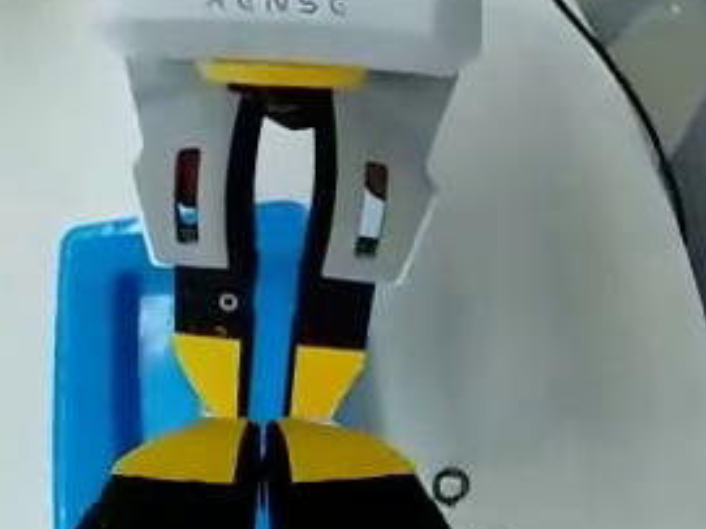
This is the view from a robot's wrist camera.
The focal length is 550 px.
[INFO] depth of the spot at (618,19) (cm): 35.2
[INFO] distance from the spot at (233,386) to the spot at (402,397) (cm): 12.5
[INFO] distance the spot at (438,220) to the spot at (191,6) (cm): 24.8
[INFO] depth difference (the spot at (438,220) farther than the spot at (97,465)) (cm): 7.1
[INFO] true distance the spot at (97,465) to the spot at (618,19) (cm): 44.0
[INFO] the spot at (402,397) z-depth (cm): 27.1
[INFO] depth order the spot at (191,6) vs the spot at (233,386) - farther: spot at (233,386)
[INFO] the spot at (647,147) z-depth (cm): 32.0
